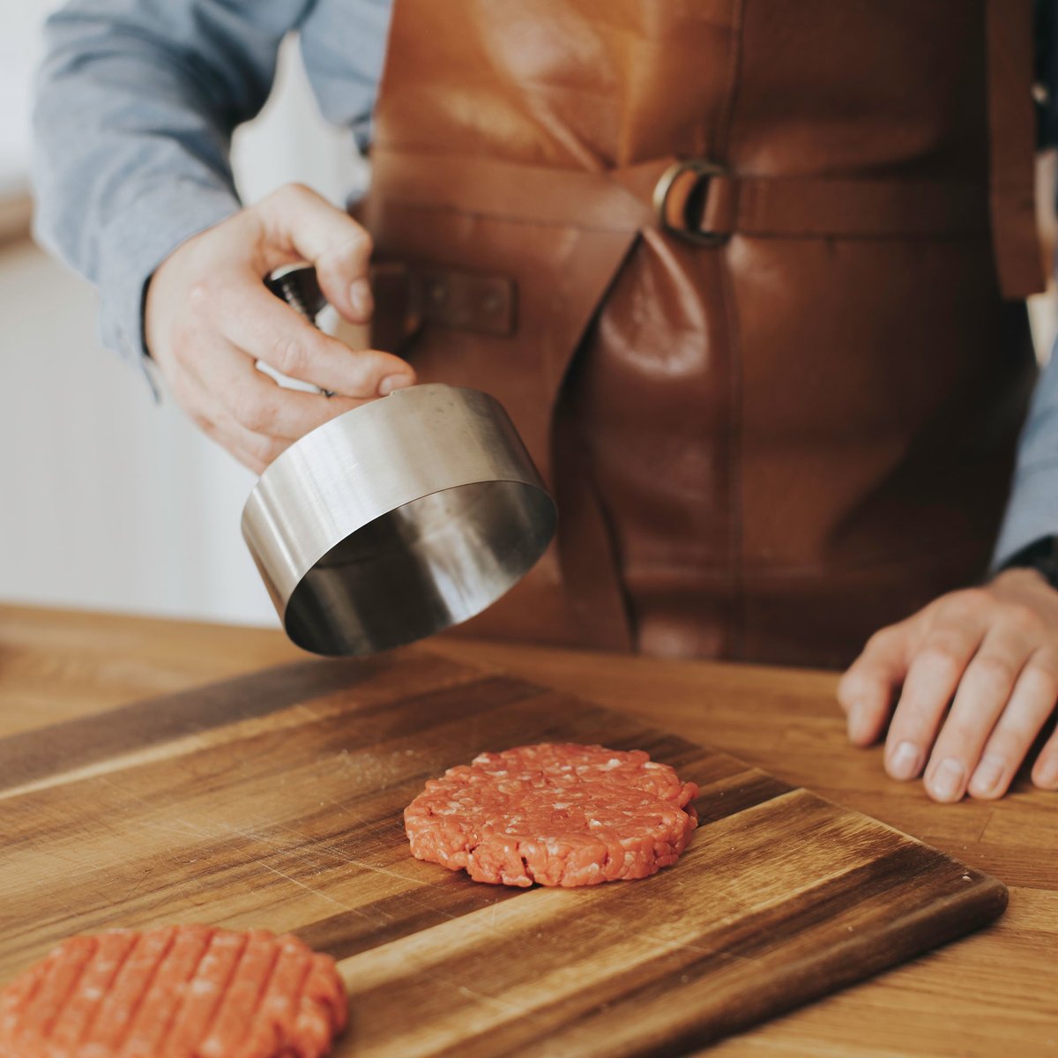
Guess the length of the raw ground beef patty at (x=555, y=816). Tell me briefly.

Probably 10.4 centimeters.

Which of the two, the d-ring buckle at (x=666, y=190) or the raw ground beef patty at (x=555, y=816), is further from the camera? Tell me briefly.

The d-ring buckle, I'd say.

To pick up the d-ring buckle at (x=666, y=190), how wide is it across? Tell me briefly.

Around 3.8 centimeters across.

